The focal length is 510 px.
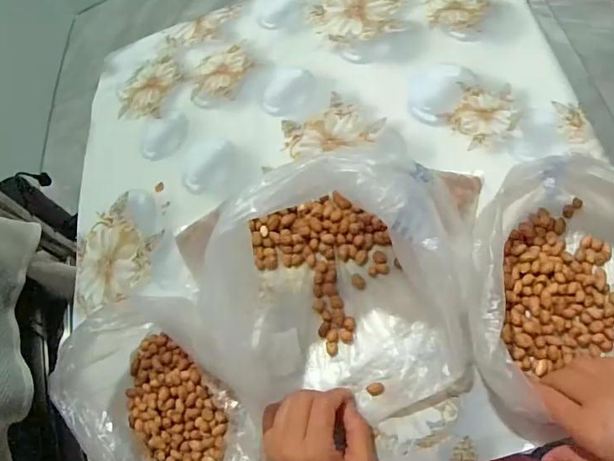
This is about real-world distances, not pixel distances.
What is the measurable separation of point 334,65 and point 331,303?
283 millimetres

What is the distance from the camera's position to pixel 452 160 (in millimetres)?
490

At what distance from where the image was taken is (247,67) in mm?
623

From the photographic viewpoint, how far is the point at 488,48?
53.5cm

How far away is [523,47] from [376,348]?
0.375 meters

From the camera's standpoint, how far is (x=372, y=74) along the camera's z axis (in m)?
0.563

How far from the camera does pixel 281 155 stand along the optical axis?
55.5 cm

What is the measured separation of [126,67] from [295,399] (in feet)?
1.781

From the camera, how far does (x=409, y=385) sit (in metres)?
0.413

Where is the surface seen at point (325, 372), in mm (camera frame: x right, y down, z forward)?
(11, 123, 443)

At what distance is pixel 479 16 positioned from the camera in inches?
22.02

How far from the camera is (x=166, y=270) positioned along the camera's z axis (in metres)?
0.542

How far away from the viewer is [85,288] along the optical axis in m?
0.572

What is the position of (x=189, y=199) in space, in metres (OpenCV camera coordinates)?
(-0.135, -0.032, 0.570)

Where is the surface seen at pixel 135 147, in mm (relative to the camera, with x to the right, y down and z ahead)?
(-228, -99, 634)
